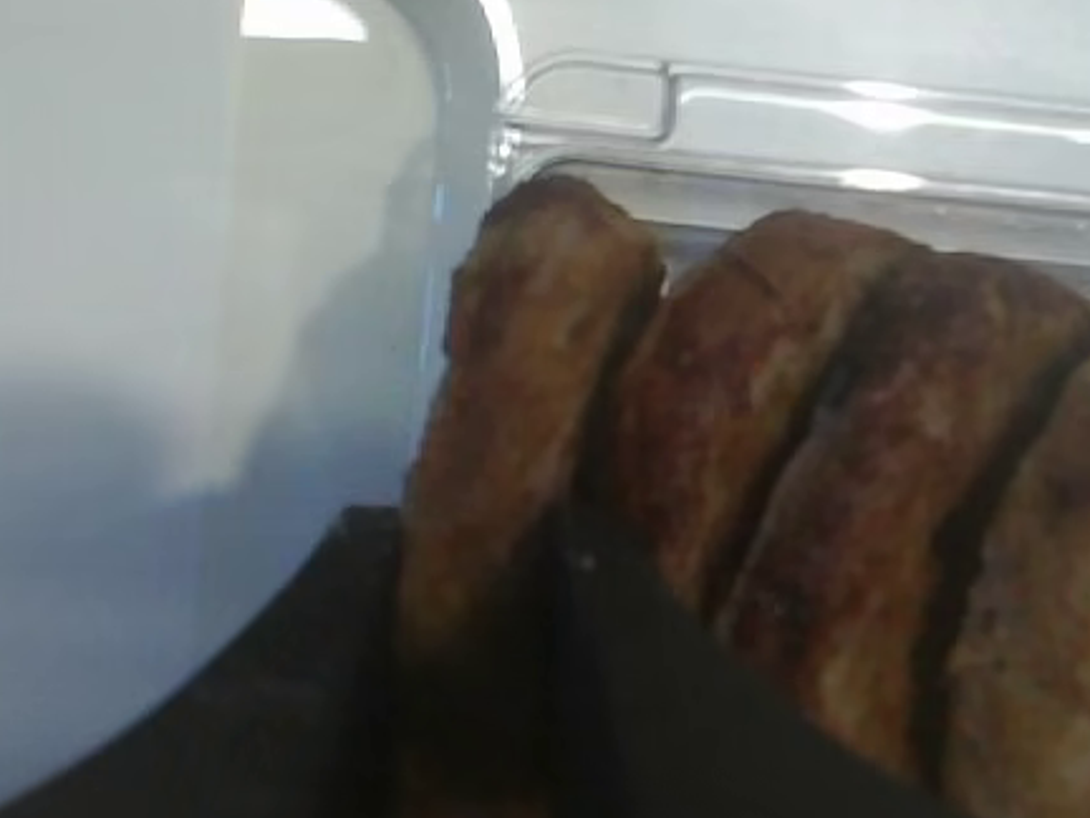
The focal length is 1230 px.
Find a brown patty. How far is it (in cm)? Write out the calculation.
Location: (705, 417)
Endpoints: (644, 339), (800, 425)
Span in pixels = √((800 − 644)² + (425 − 339)²) = 178 px
Physical span ≈ 1.9 cm
Depth = focal length × physical span ÷ span in pixels = 1230 × 1.9 ÷ 178 = 13.1 cm
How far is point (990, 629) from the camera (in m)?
0.129
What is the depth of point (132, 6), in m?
0.187
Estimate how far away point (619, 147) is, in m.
0.191
